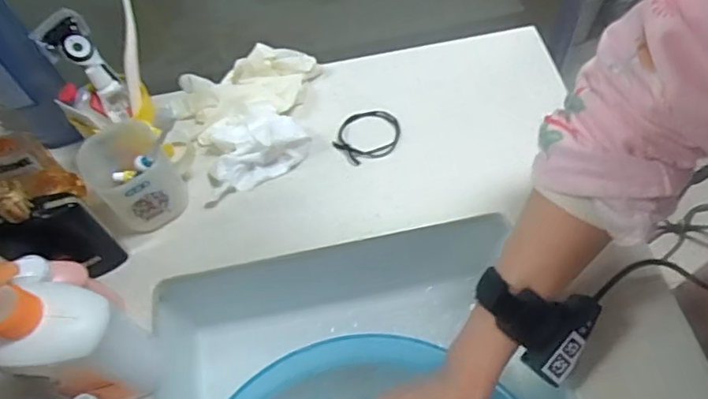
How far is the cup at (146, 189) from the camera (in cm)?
52.0
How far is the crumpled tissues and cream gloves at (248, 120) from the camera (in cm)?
57.4
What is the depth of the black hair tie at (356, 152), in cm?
57.5
